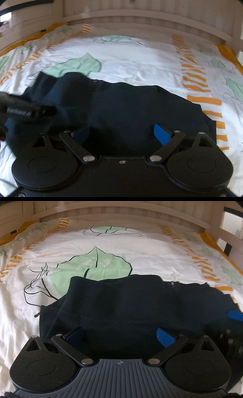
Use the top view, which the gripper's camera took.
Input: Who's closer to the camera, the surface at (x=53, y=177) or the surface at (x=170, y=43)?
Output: the surface at (x=53, y=177)
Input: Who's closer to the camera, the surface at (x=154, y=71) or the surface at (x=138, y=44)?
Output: the surface at (x=154, y=71)
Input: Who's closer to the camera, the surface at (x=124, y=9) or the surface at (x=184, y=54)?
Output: the surface at (x=184, y=54)
